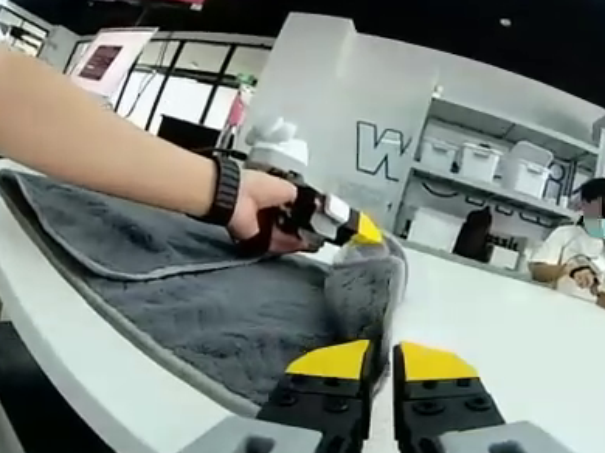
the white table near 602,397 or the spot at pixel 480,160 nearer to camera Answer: the white table near 602,397
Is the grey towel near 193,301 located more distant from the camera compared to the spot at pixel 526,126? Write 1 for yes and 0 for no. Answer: 0
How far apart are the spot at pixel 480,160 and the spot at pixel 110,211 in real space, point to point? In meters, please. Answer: ~2.281 meters
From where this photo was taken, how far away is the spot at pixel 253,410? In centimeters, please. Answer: ~12.2 centimeters
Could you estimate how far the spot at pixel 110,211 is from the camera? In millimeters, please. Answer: ~275 millimeters
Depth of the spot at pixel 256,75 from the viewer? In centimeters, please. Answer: ~381.4 centimeters
